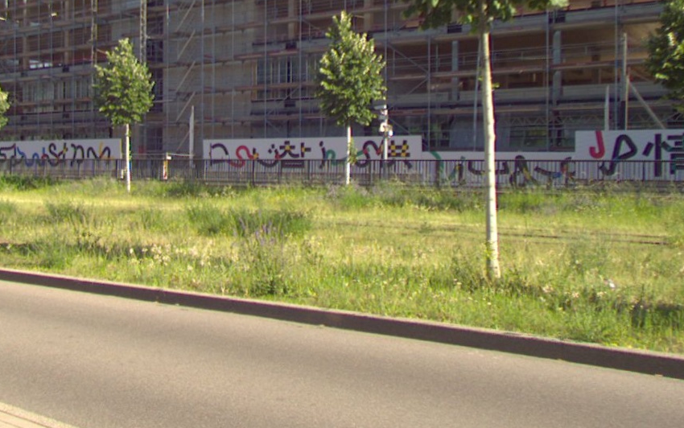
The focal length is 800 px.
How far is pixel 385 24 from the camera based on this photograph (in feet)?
160

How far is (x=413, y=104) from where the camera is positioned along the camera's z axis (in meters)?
47.9

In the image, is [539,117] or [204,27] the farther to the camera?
[204,27]

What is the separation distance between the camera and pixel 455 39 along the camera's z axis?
148 ft

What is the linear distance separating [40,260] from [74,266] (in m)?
1.12

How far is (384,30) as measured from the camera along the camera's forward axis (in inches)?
2158

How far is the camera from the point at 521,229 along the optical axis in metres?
18.3

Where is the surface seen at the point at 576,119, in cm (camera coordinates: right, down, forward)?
(1157, -474, 4373)

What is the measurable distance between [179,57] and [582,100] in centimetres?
2468

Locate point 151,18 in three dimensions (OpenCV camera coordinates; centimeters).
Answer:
(-1392, -1407, 5736)

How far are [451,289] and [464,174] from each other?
3475 cm

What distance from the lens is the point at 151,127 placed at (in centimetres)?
5604

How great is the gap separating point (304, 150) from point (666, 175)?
761 inches

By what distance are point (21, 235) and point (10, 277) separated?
237 inches

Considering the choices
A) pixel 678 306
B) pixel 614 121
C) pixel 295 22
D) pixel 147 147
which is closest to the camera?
pixel 678 306

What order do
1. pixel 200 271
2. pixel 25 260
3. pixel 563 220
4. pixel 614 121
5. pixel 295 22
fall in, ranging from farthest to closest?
pixel 295 22
pixel 614 121
pixel 563 220
pixel 25 260
pixel 200 271

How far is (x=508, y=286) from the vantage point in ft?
28.9

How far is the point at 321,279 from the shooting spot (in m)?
8.60

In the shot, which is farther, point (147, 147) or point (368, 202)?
point (147, 147)

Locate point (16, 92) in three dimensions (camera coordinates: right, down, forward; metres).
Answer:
(-30.89, -11.19, 72.19)

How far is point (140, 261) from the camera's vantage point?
10.7 metres

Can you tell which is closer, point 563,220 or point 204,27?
point 563,220

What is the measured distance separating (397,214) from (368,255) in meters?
9.16
